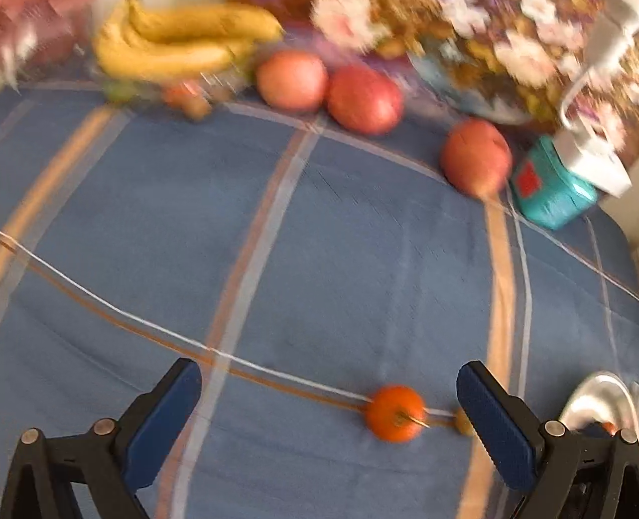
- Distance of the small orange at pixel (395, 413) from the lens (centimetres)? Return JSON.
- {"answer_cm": 15.4}
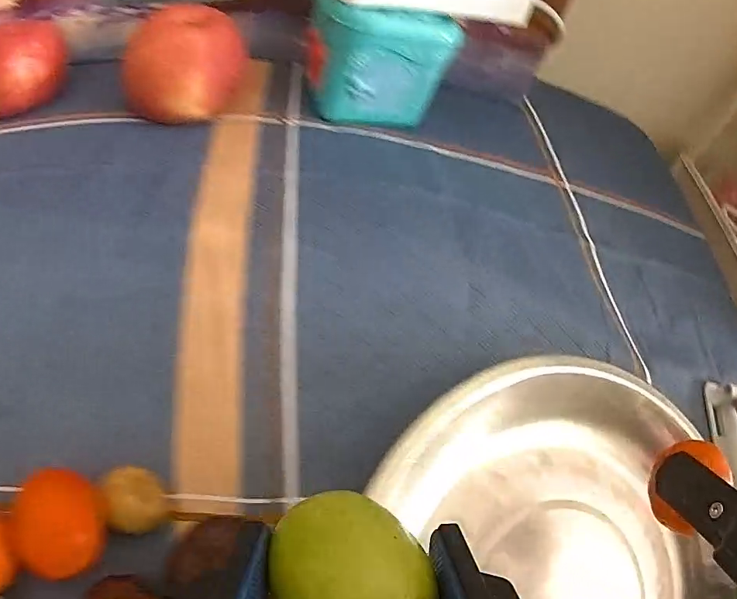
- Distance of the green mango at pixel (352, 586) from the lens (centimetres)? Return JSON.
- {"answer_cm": 8.1}
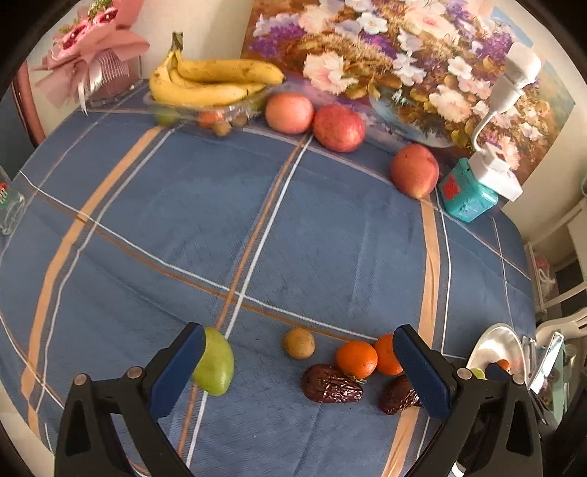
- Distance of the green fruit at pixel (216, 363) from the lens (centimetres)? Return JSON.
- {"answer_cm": 13.8}
